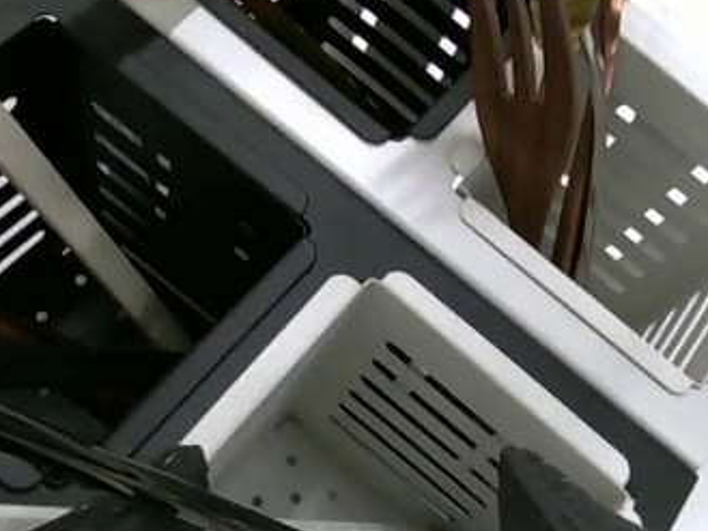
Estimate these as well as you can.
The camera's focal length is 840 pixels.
In this photo, of the forks located at <532, 106> and the surface at <360, 428>, the more distant one is the surface at <360, 428>.
The surface at <87, 461> is at a depth of 4.6 in.
Taking depth into account, the surface at <199, 80> and the forks located at <532, 106> are 2.9 in apart.
For the surface at <338, 476> versus the surface at <147, 130>, closer to the camera is the surface at <147, 130>.
Relative to the camera, the surface at <418, 351> sits at a depth of 7.4 in.
From the camera's viewpoint, the closer of the surface at <199, 80> and the surface at <702, 514> is the surface at <199, 80>.
Going straight from the surface at <338, 476> to the surface at <418, 351> covers 3.6 in.
